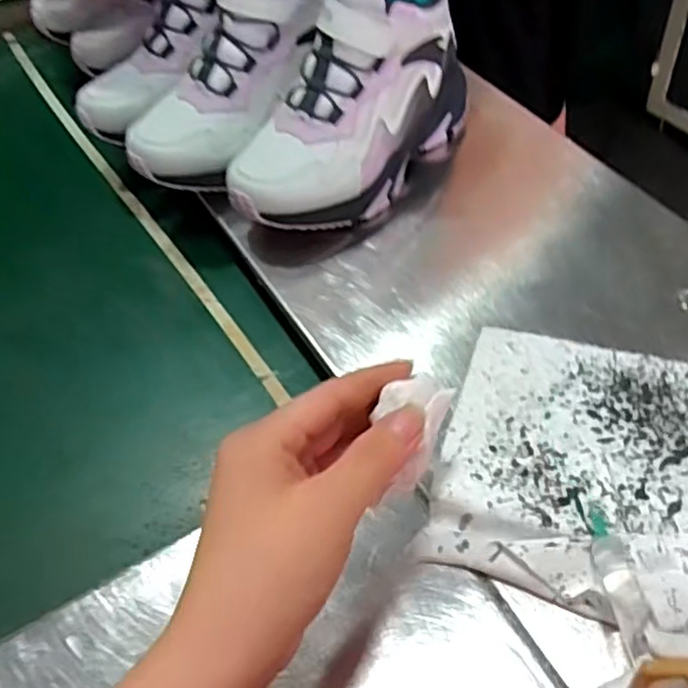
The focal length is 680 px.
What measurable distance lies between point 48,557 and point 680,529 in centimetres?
37.3

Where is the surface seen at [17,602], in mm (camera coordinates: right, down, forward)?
(-195, 155, 416)

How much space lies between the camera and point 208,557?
0.255 m

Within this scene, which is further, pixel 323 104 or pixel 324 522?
pixel 323 104

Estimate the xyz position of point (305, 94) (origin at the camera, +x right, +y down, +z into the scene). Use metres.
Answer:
(-0.028, -0.186, 0.519)

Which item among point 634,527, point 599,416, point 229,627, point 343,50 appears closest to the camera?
point 229,627

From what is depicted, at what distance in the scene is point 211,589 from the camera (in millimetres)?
247

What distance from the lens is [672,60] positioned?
5.223 feet

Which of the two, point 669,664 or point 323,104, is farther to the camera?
point 323,104

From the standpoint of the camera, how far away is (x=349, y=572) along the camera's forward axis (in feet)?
1.189

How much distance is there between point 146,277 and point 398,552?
0.330 m

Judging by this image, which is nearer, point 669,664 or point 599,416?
point 669,664

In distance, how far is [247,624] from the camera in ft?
0.783

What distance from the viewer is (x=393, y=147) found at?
0.539 m

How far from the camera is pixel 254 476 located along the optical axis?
26.2cm

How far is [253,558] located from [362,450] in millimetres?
59

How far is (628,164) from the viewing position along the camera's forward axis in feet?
5.971

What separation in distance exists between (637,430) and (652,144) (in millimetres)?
1611

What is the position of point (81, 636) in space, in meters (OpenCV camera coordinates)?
(-0.138, 0.154, 0.363)

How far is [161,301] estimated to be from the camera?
559 mm

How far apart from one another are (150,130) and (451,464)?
36.3cm

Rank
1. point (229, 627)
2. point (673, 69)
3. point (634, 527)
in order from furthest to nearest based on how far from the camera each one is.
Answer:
point (673, 69)
point (634, 527)
point (229, 627)

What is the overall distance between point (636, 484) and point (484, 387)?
0.338 ft
